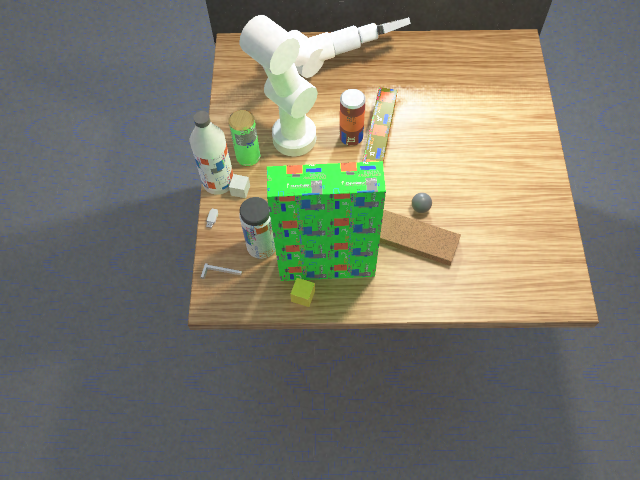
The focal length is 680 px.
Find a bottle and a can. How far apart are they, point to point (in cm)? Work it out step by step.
Bottle: pixel (211, 154), depth ≈ 131.7 cm
Can: pixel (244, 137), depth ≈ 138.2 cm
Gap in the image plane ≈ 7.1 cm
Depth gap = 138.2 − 131.7 = 6.5 cm
Straight-line distance = √(gap in the image plane² + depth gap²) = √(7.1² + 6.5²) = 9.6 cm
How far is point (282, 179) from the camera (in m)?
1.081
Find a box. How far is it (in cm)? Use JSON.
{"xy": [418, 237], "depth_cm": 136.1}
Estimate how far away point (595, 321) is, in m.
1.292
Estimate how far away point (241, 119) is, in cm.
136.9
